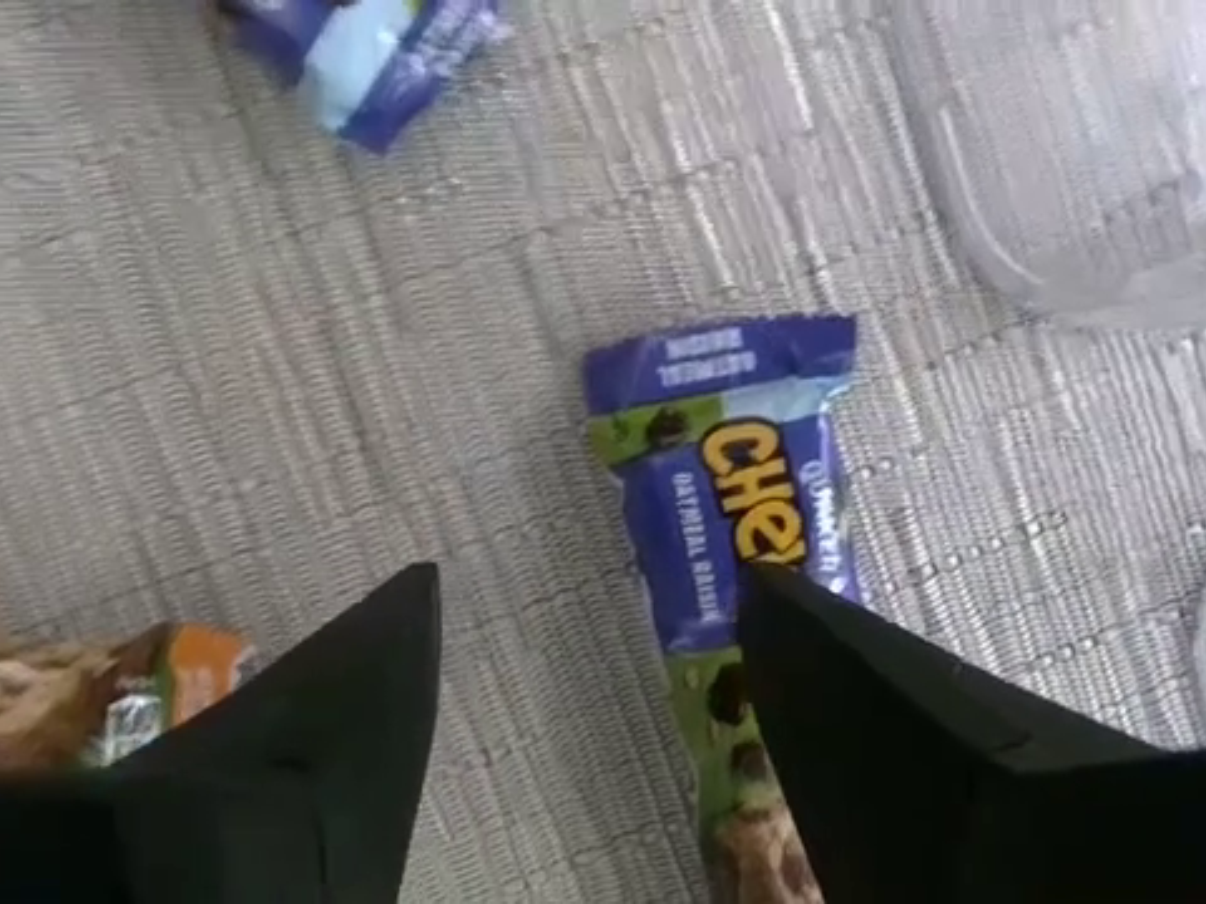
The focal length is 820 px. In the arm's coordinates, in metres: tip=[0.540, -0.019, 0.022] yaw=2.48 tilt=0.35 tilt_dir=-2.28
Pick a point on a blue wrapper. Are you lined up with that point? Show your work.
Blue wrapper: at (368, 46)
Where the gripper would land: (575, 563)
Offset right in the image ≈ -0.033 m
Offset up in the image ≈ 0.080 m
Image right, in the arm's axes = (cos(yaw), sin(yaw)) = (cos(2.48), sin(2.48)) = (-0.789, 0.614)
Image up, in the arm's axes = (-sin(yaw), cos(yaw)) = (-0.614, -0.789)
Move = offset right * image right + offset up * image up = -0.033 * (-0.789, 0.614) + 0.080 * (-0.614, -0.789) = (-0.023, -0.083) m
Target = tip + move = (0.540, -0.019) + (-0.023, -0.083) = (0.517, -0.102) m
Distance to move = sqrt((-0.023)^2 + (-0.083)^2) = 0.086 m
Lined up (within 0.02 m)? 0.086 >= 0.02, so no
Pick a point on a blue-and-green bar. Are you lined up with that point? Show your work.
Blue-and-green bar: at (729, 503)
Where the gripper would land: (575, 563)
Offset right in the image ≈ 0.023 m
Offset up in the image ≈ 0.011 m
Image right, in the arm's axes = (cos(yaw), sin(yaw)) = (cos(2.48), sin(2.48)) = (-0.789, 0.614)
Image up, in the arm's axes = (-sin(yaw), cos(yaw)) = (-0.614, -0.789)
Move = offset right * image right + offset up * image up = 0.023 * (-0.789, 0.614) + 0.011 * (-0.614, -0.789) = (-0.025, 0.005) m
Target = tip + move = (0.540, -0.019) + (-0.025, 0.005) = (0.515, -0.014) m
Distance to move = sqrt((-0.025)^2 + 0.005^2) = 0.025 m
Lined up (within 0.02 m)? 0.025 >= 0.02, so no
